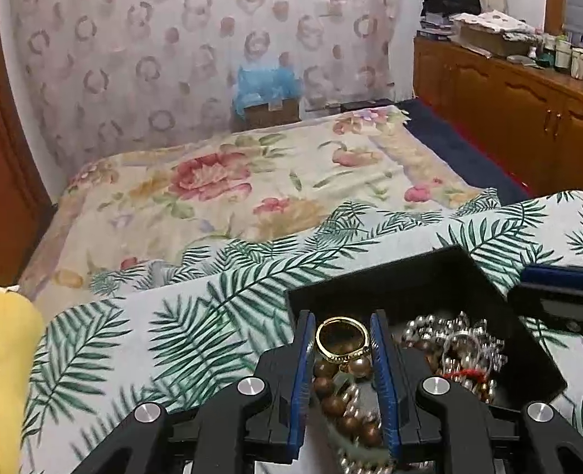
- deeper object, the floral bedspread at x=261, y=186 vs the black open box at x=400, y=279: The floral bedspread
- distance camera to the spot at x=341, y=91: 196.0 cm
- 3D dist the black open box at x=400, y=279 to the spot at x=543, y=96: 145.0 cm
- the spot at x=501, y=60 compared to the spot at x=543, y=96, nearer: The spot at x=543, y=96
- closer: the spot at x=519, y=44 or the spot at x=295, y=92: The spot at x=519, y=44
